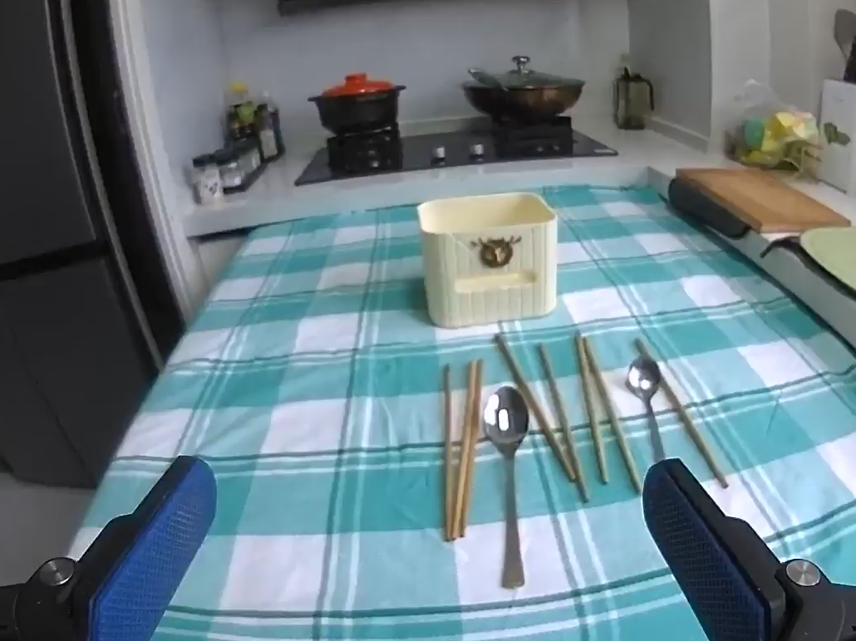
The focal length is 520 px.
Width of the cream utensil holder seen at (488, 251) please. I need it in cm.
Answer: 15.5 centimetres
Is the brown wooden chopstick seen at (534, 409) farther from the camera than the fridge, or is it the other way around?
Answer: the fridge
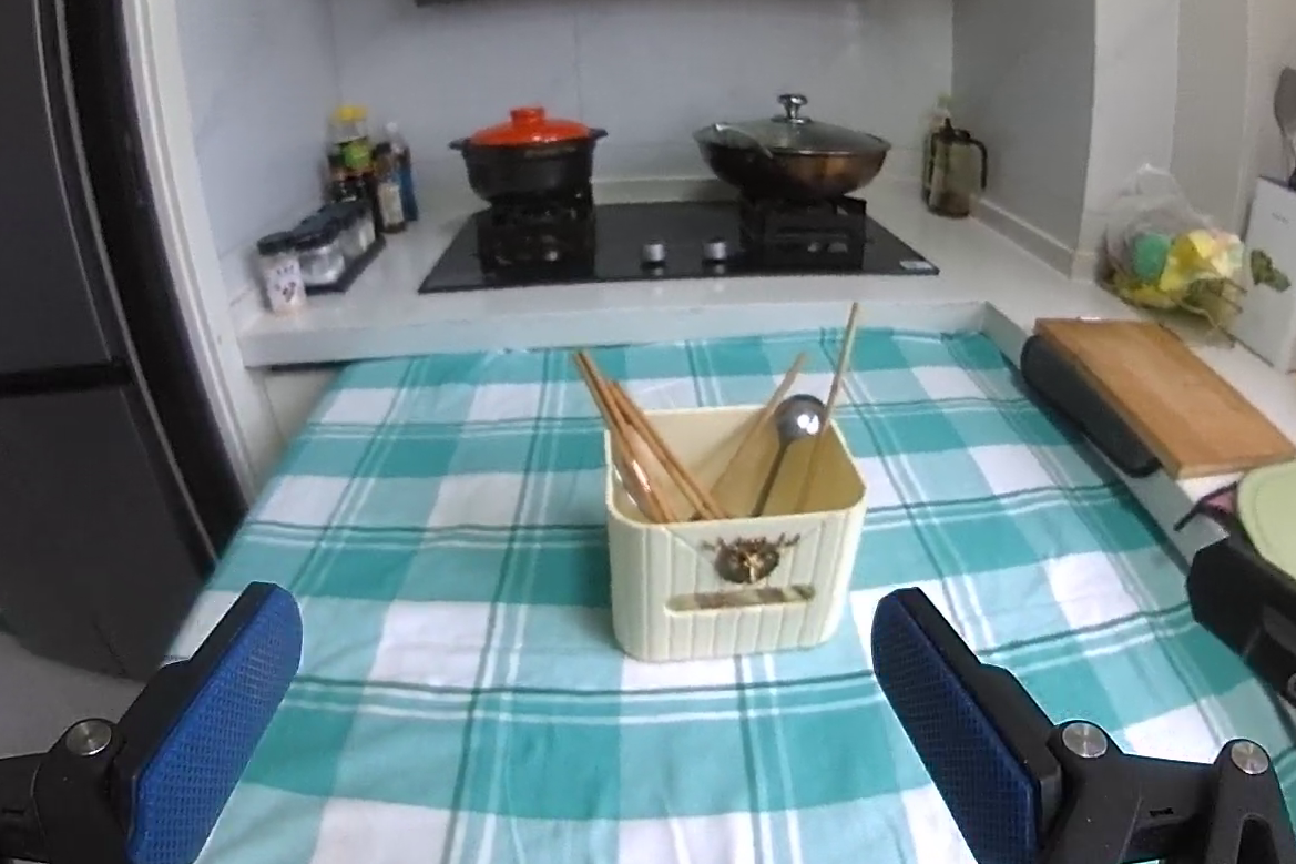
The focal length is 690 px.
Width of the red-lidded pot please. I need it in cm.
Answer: 20.0 centimetres
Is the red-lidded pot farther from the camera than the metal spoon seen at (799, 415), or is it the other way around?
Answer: the red-lidded pot
